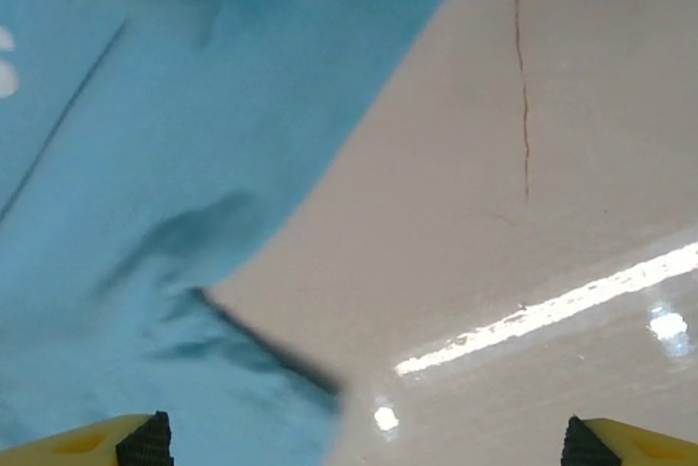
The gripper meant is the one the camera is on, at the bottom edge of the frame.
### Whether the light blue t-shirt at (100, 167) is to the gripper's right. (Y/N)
N

